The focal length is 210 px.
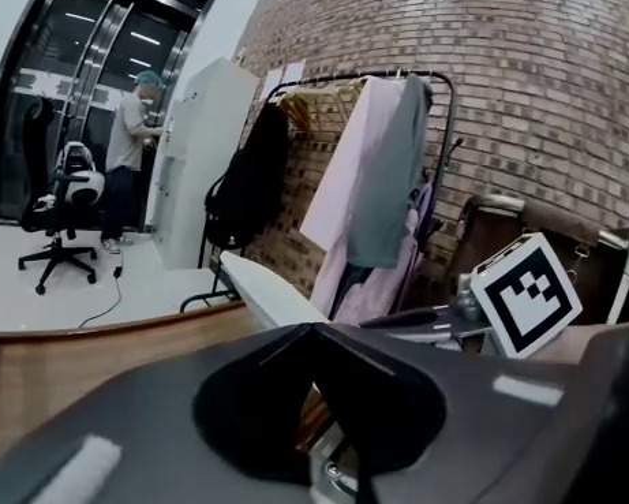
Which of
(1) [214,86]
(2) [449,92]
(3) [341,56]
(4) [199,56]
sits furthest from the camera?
(4) [199,56]

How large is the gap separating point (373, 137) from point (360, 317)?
0.499 metres

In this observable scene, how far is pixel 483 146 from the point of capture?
2.058 ft

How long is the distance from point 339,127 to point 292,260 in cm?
83.6

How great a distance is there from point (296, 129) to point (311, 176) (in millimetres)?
377

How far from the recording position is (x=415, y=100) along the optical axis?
41.8 centimetres

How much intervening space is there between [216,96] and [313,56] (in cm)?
81.0

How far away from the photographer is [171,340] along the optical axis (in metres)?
0.314

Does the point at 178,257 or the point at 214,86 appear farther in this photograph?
the point at 178,257

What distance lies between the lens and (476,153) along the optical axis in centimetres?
65.0

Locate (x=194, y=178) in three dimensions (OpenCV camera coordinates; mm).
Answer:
(-958, -570, 1420)

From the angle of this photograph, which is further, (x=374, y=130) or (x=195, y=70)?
(x=195, y=70)

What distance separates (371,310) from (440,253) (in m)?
0.446

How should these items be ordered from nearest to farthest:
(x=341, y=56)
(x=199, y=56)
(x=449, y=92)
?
(x=449, y=92)
(x=341, y=56)
(x=199, y=56)

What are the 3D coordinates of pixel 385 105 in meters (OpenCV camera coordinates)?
(0.205, -0.405, 0.477)

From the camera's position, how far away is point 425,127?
1.970ft

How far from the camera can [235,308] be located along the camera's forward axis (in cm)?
47.2

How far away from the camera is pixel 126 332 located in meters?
0.276

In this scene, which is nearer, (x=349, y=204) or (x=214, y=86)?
(x=349, y=204)

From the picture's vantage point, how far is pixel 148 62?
4.260 feet

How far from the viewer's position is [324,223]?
0.539 m

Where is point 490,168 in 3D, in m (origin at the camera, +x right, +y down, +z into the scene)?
(0.698, -0.306, 0.627)

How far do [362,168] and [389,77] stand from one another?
0.540 metres
